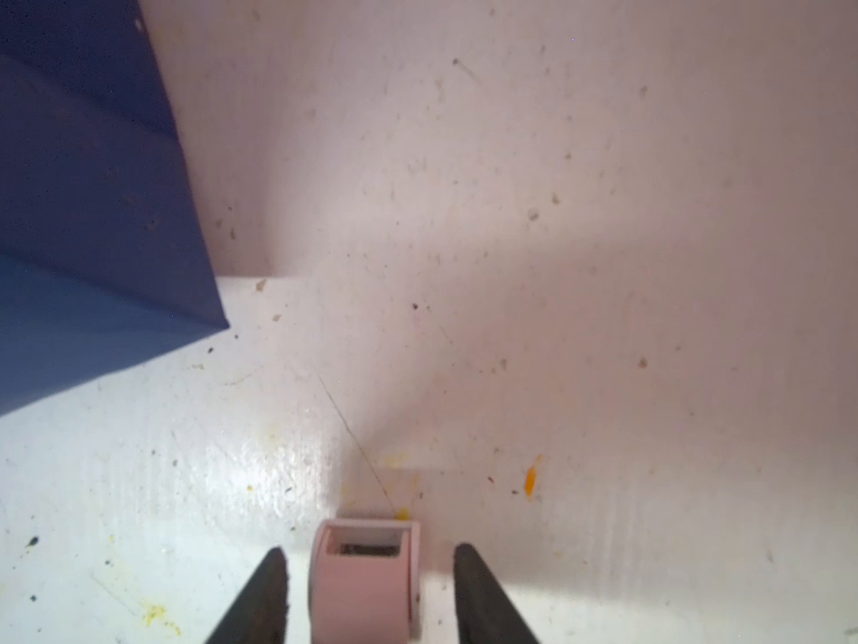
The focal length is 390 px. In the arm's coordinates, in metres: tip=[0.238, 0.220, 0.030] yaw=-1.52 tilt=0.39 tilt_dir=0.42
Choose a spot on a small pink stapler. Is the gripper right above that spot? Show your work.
Small pink stapler: at (360, 600)
Going straight down, the gripper lands at: (377, 567)
Error right in the picture: about -0.003 m
Error up in the picture: about -0.001 m
Picture right, in the arm's axes = (cos(yaw), sin(yaw)) = (cos(-1.52), sin(-1.52)) = (0.051, -0.999)
Picture up, in the arm's axes = (-sin(yaw), cos(yaw)) = (0.999, 0.051)
Move = error right * picture right + error up * picture up = -0.003 * (0.051, -0.999) + (-0.001) * (0.999, 0.051) = (-0.001, 0.003) m
Target = tip + move = (0.238, 0.220) + (-0.001, 0.003) = (0.237, 0.223) m
Distance to move = sqrt((-0.001)^2 + 0.003^2) = 0.003 m
Lined up (within 0.02 m)? 0.003 < 0.02, so yes
